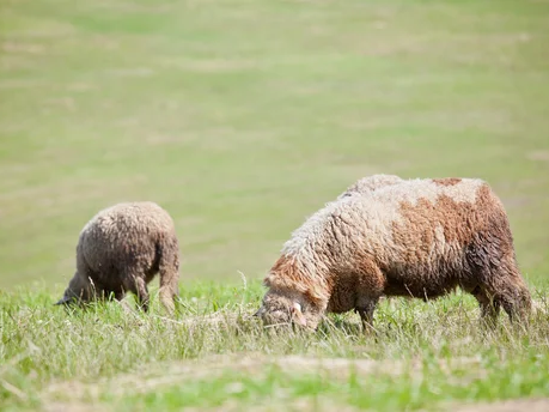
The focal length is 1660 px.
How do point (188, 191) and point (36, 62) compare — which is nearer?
point (188, 191)

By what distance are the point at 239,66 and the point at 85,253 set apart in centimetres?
4740

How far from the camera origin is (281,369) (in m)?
10.0

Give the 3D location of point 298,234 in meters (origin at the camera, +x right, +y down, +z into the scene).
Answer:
(0.21, 0.24, 14.26)

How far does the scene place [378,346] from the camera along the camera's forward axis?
12.0m

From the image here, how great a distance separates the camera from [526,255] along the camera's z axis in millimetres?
42773

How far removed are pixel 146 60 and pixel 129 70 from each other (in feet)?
5.49

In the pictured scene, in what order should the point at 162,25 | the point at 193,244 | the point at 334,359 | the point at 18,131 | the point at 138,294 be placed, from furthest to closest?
the point at 162,25
the point at 18,131
the point at 193,244
the point at 138,294
the point at 334,359

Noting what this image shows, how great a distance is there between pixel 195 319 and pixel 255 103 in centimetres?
4800

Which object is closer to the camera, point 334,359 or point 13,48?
point 334,359

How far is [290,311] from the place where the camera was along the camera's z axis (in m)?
13.3

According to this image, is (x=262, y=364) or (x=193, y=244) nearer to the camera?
(x=262, y=364)

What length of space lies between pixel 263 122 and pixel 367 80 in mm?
6314

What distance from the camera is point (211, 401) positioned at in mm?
9002

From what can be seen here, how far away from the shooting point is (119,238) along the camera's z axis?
19.0 m

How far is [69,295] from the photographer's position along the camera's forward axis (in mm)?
19984

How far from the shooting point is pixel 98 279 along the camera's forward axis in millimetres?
19763

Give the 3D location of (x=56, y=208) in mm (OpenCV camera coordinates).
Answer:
(-6610, 91, 50354)

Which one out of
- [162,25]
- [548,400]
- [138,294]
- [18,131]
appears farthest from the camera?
[162,25]

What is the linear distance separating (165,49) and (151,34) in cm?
179

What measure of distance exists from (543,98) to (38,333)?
4913 cm

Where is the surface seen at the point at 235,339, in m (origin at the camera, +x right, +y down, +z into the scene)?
(-0.29, 1.00, 12.38)

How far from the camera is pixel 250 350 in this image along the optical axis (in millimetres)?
11845
